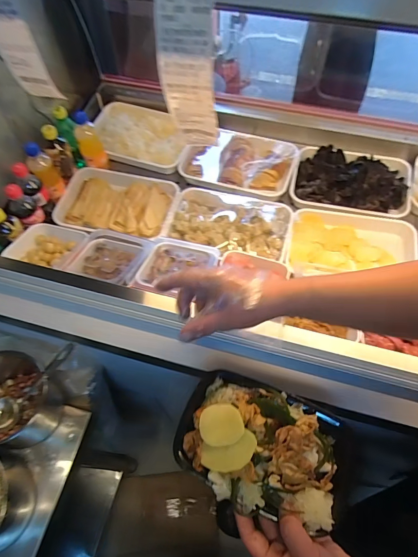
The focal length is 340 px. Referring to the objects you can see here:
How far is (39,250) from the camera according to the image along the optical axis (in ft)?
2.769

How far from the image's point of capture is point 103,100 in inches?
46.98

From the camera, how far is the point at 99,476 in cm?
122.2

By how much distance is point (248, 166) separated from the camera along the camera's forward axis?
3.282ft

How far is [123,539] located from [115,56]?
5.266 feet

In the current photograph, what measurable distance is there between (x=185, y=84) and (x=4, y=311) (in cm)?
46.6

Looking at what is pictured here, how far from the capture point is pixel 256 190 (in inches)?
39.38

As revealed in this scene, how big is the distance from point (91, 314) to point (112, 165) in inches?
24.90

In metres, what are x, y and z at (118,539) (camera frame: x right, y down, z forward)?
(-0.318, 0.911, 1.043)

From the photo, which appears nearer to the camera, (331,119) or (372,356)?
(372,356)

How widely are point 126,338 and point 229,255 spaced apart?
33.4cm

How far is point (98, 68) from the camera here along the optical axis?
1.209m

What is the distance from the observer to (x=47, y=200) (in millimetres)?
923

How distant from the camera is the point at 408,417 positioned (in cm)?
47.4

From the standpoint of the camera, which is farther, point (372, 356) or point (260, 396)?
point (372, 356)

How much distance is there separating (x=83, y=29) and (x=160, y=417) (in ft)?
4.003

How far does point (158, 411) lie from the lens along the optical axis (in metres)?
1.169

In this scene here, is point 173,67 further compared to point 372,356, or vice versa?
point 372,356

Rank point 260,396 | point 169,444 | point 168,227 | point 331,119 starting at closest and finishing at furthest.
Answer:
point 260,396
point 168,227
point 331,119
point 169,444

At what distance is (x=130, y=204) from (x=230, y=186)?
274 millimetres

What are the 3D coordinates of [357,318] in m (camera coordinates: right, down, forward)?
(0.184, 0.054, 0.422)

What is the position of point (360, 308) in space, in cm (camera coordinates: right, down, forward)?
(18.4, 4.1, 41.6)

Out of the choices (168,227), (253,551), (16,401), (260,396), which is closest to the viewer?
(253,551)
